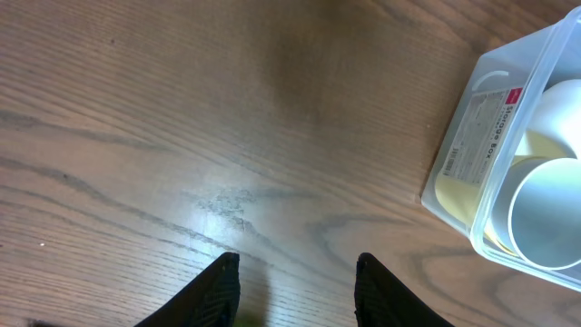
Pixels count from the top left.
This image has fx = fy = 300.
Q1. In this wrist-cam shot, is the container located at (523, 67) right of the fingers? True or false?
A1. true

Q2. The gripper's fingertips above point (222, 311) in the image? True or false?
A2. true

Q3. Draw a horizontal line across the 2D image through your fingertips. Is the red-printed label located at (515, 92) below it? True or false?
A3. false

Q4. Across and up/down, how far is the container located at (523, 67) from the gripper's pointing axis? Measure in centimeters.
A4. right by 16 cm, up by 4 cm

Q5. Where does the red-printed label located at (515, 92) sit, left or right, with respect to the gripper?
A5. right

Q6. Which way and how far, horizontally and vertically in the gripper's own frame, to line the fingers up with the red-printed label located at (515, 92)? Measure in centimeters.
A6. right by 15 cm, up by 3 cm

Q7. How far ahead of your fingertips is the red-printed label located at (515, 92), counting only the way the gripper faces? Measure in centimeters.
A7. roughly 13 cm

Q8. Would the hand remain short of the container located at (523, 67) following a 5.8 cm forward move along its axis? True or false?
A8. true

